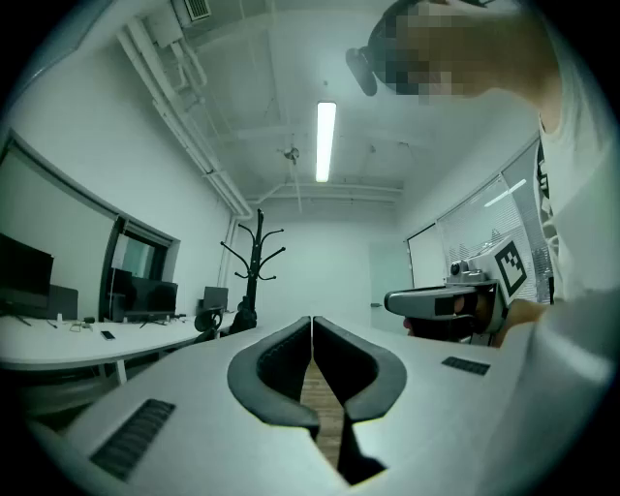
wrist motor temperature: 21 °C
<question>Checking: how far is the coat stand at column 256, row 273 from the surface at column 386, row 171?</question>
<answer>3.27 m.</answer>
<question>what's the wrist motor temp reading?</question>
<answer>21 °C</answer>
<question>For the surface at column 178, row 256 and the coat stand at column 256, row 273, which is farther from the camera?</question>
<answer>The surface at column 178, row 256.</answer>
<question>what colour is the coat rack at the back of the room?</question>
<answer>The coat rack is black.</answer>
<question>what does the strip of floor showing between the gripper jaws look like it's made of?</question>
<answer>Wood or wood-look flooring</answer>
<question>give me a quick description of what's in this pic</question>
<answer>A fisheye view of a white office with monitors on desks along the left, a black coat rack at the back, a person leaning in on the right near a device, and dark gripper jaws in the foreground.</answer>
